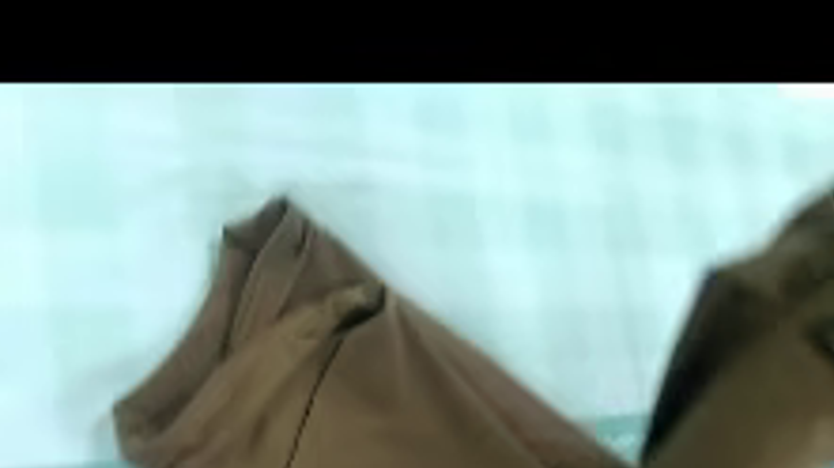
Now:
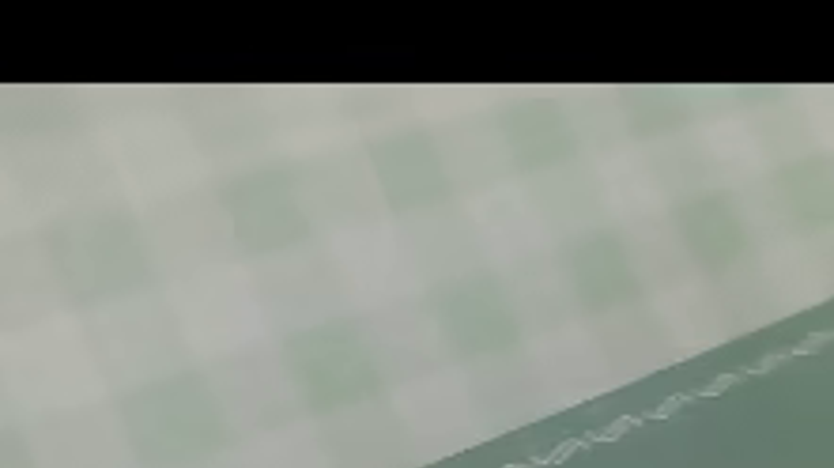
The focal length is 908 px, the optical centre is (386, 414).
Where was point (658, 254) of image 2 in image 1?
[596, 336]
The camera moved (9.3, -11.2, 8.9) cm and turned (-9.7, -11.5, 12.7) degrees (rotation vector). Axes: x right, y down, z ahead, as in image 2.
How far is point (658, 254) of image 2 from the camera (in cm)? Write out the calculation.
Same point in image 1: (596, 336)
Lens distortion: small
Corrected for the turn = (596, 336) rotated by (9.7, 11.5, -12.7) degrees = (767, 96)
Parallax in y = 96 - 254 = -158 px
Pixels from centre = 96 - 414 = -318 px
Depth = (focal length * move down - pixels from centre * move ahead) / parallax = (908 * (-11.2) - (-318) * 8.9) / (-158) = (-10169.6 - (-2830.2)) / (-158) = -7339.4 / (-158) = 46.5 cm
